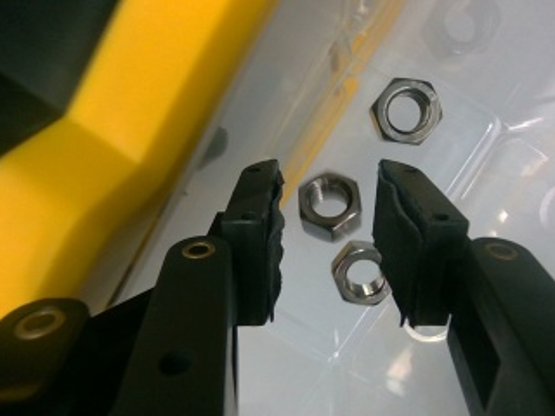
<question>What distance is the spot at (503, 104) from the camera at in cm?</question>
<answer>31.9 cm or so.</answer>
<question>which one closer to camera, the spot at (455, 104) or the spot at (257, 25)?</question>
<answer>The spot at (257, 25) is closer to the camera.</answer>
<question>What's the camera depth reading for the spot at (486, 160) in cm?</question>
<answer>32.8 cm, roughly.</answer>
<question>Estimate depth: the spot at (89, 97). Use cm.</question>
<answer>The depth is 5.4 cm.</answer>
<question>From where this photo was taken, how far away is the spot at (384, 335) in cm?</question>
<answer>Looks like 36.4 cm.</answer>
